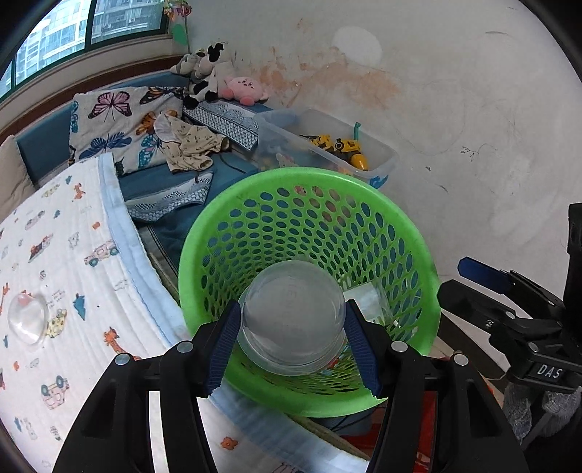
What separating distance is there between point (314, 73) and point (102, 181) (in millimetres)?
832

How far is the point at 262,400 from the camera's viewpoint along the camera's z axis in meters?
0.135

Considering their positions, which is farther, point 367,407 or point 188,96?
point 188,96

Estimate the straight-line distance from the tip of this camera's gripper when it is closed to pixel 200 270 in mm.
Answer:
107

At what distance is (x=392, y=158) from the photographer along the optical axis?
62.3cm

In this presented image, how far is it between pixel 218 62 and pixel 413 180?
1021 millimetres

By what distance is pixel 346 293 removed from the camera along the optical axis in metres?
0.276

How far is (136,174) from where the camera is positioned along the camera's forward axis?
71.4 centimetres

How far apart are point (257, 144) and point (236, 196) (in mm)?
637

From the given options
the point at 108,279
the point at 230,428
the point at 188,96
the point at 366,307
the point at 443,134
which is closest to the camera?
the point at 230,428

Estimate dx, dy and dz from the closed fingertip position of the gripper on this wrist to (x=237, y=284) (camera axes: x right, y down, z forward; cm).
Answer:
(-8.0, 2.1, 20.5)

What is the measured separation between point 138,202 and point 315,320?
2.499ft

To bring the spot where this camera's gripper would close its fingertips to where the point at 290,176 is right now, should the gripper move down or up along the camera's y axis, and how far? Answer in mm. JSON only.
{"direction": "up", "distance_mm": 123}

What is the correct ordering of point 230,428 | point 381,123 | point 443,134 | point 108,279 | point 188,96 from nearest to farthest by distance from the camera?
1. point 230,428
2. point 108,279
3. point 443,134
4. point 381,123
5. point 188,96

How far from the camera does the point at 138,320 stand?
0.160 metres

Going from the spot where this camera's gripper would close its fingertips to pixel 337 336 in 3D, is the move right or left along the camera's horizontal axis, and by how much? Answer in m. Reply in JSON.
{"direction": "right", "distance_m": 0.028}

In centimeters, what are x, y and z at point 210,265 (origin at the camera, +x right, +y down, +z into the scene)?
(-8.4, 1.9, 22.6)

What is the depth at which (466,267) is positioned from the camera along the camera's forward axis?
0.513 ft

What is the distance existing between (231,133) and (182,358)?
0.937 meters

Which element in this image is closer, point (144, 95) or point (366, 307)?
point (366, 307)

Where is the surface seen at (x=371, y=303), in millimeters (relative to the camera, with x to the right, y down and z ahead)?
(103, 71, 263)

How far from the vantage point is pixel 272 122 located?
0.702 metres

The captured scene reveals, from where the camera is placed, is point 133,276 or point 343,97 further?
point 343,97

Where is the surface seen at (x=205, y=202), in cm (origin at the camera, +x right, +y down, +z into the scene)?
(-27.4, -14.7, 67.9)

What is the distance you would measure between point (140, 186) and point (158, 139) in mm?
238

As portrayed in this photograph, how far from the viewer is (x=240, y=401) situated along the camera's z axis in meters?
0.141

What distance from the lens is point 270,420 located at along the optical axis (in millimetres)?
135
